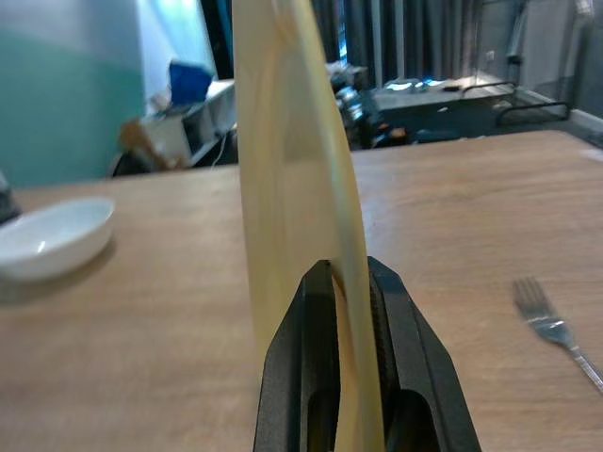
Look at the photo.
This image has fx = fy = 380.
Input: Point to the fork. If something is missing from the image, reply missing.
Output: x=556, y=333
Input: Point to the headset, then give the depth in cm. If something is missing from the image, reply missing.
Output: missing
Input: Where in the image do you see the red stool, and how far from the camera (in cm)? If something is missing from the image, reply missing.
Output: missing
